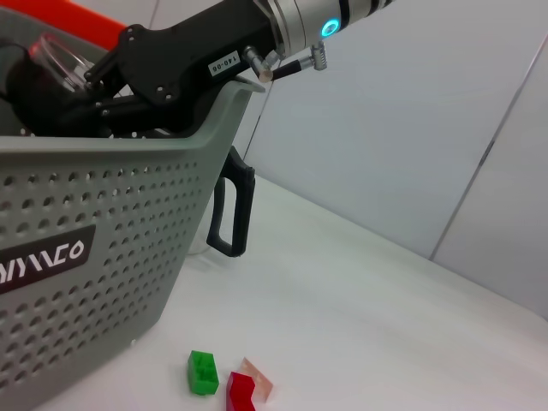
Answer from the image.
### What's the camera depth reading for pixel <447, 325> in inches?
About 25.1 inches.

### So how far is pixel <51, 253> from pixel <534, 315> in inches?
About 31.4 inches.

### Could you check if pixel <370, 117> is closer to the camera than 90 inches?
Yes.

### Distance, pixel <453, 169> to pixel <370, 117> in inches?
About 6.5 inches.

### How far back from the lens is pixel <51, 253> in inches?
About 8.9 inches.

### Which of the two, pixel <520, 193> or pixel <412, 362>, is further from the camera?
Pixel <520, 193>.

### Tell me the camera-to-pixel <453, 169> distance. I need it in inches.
About 34.1 inches.

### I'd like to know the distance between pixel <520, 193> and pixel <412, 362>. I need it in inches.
About 17.6 inches.

